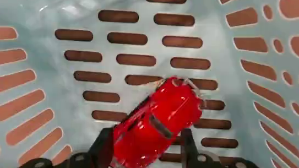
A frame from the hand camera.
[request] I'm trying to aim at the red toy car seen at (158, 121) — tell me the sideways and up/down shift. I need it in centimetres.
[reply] right 0.7; up 0.6
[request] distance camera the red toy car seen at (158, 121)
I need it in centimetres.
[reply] 17.2
